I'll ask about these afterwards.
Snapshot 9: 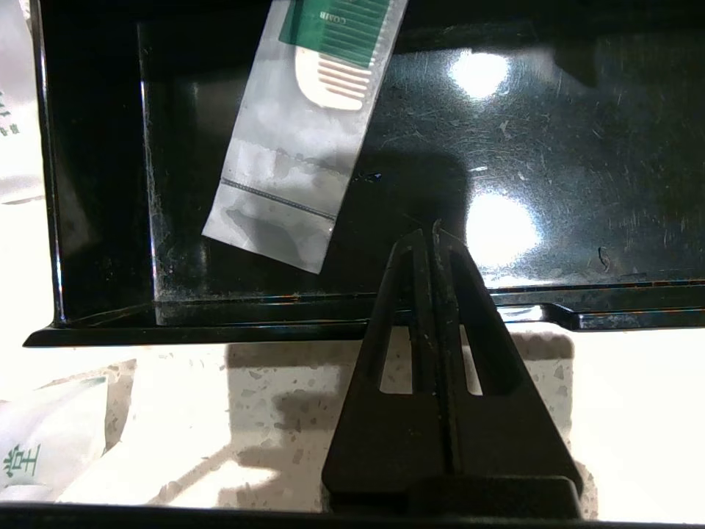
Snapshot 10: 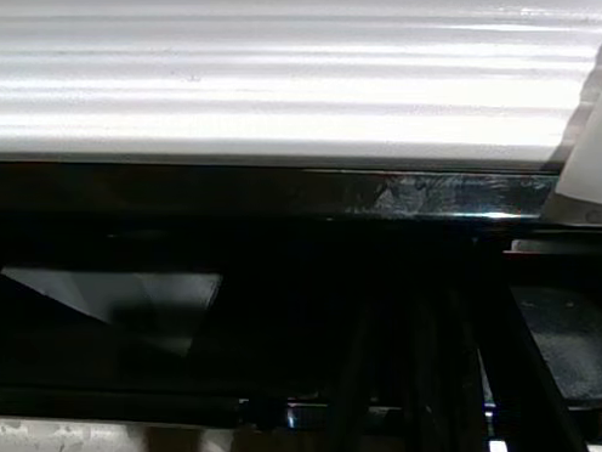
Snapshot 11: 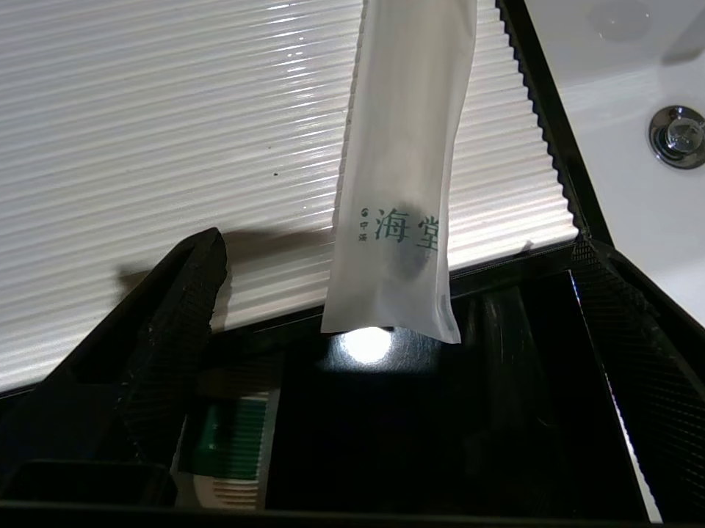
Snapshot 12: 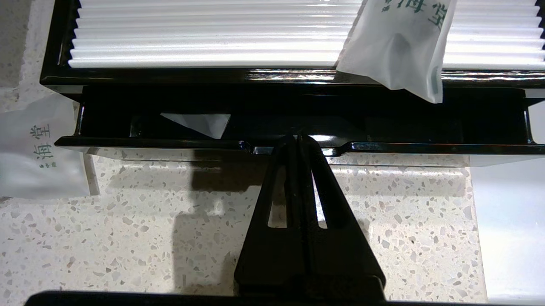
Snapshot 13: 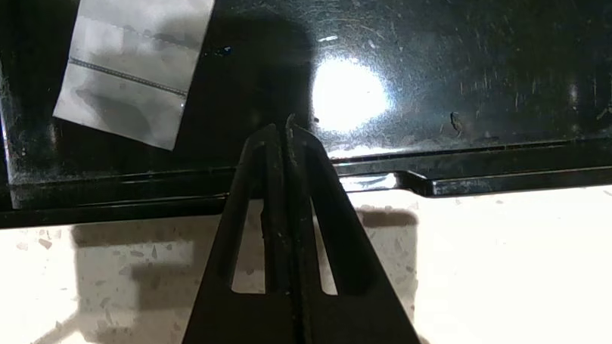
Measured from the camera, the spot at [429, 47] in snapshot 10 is 10 cm away.
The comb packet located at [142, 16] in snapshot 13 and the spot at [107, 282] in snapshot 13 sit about 9 cm from each other.
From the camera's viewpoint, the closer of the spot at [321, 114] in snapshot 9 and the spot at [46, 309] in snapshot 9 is the spot at [321, 114] in snapshot 9.
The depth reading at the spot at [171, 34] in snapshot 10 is 11 cm.
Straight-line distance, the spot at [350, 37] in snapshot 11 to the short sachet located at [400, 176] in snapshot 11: 6 cm.
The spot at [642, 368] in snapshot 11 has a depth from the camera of 10 cm.
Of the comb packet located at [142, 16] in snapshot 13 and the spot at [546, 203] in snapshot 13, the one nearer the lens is the comb packet located at [142, 16] in snapshot 13.
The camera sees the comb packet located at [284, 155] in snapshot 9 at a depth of 15 cm.
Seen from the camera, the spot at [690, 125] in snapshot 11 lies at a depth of 40 cm.
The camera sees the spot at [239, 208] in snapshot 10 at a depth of 10 cm.
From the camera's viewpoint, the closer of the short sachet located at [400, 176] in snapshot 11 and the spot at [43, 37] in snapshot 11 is the short sachet located at [400, 176] in snapshot 11.
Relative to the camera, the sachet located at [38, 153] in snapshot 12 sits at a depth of 15 cm.
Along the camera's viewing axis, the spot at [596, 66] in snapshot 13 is 16 cm out.
